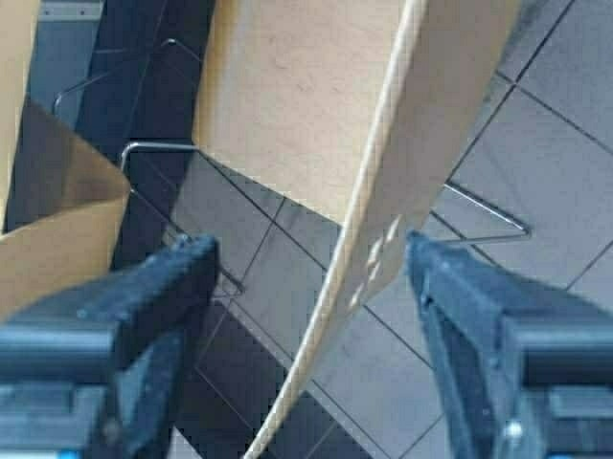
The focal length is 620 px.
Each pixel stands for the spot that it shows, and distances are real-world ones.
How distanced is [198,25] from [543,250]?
827 millimetres

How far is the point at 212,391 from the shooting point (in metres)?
1.657

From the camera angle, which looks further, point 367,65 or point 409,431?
point 409,431

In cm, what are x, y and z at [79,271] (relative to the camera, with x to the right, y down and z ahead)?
(-38.8, 8.8, 94.9)

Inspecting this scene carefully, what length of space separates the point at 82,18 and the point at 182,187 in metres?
0.450

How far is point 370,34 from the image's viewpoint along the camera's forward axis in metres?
0.732

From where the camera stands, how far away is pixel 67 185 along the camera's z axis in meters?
1.113

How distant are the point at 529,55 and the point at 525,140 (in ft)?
0.469

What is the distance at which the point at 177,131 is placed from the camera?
1436 mm

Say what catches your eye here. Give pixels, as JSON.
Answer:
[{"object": "backrest", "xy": [383, 229]}]

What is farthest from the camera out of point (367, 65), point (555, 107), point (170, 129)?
point (170, 129)

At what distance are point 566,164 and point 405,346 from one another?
521 millimetres

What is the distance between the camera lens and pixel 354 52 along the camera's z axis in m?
0.748

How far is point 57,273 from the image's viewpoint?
0.905 meters

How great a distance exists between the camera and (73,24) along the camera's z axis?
1.229 meters

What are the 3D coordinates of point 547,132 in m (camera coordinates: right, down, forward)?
(0.365, -0.138, 1.060)

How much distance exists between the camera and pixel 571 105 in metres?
1.028

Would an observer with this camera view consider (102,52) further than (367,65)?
Yes
